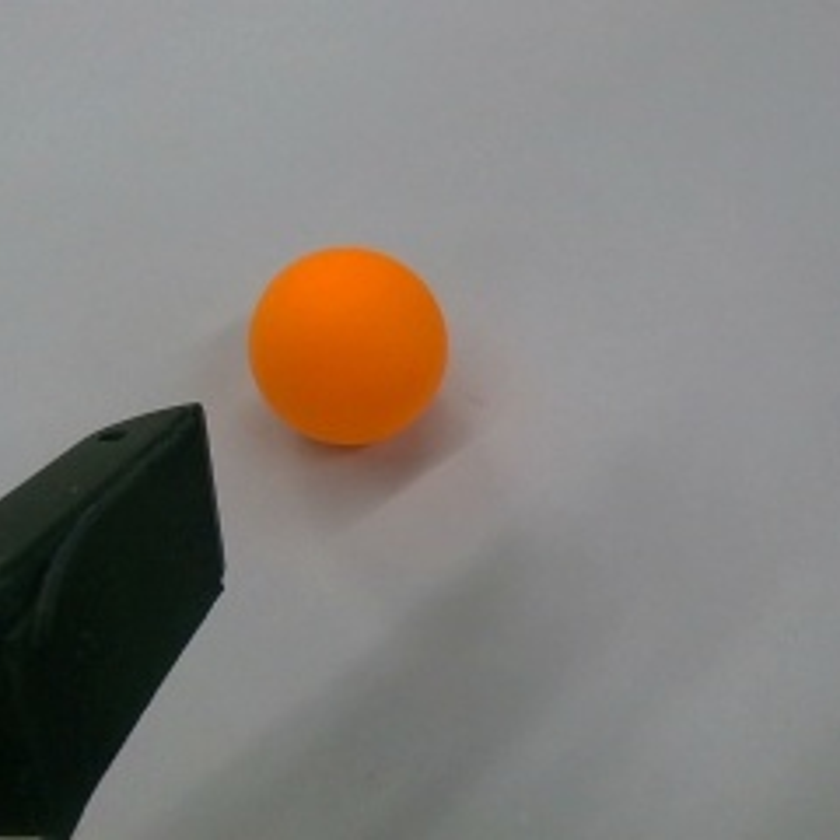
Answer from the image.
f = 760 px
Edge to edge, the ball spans 3.8 cm.
